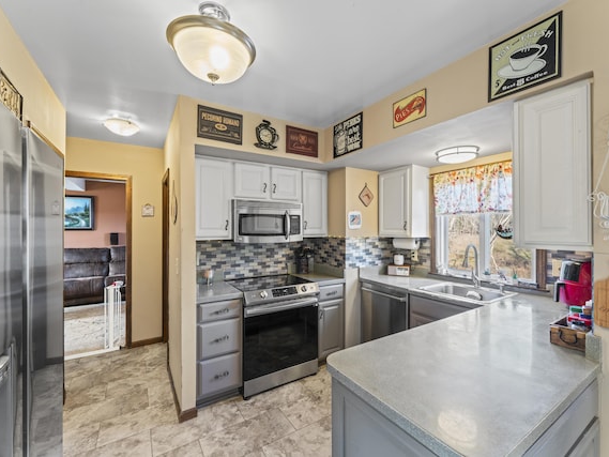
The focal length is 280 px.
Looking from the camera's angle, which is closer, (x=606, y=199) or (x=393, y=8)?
(x=606, y=199)

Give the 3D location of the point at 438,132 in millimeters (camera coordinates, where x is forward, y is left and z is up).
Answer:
(1918, -945, 678)

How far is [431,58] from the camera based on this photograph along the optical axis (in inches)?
65.2

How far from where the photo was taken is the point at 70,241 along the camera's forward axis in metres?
5.53

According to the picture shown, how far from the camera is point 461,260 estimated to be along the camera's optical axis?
291cm

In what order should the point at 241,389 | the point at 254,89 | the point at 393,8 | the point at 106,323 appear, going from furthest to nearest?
1. the point at 106,323
2. the point at 241,389
3. the point at 254,89
4. the point at 393,8

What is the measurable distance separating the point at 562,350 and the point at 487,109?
1.28 metres

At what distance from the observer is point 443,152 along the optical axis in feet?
7.44

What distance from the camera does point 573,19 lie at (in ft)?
3.92

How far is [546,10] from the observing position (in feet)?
4.18

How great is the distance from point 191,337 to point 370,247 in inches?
83.2

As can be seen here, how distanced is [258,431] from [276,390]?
0.52 m

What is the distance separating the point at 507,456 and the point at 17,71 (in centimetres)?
271

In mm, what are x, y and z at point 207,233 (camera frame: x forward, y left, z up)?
(2496, 871, -49)

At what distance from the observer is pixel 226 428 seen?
2.05 metres

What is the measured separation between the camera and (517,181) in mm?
1370

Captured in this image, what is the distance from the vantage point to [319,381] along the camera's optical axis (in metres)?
2.65

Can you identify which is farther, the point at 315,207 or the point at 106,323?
the point at 106,323

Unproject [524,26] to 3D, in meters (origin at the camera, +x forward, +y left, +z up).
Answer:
(1.35, -1.10, 1.01)

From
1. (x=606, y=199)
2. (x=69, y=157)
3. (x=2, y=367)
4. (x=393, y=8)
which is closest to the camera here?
(x=2, y=367)

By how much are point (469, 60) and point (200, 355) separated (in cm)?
279

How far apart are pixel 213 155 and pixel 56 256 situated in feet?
5.33

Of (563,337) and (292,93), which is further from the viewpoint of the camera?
(292,93)
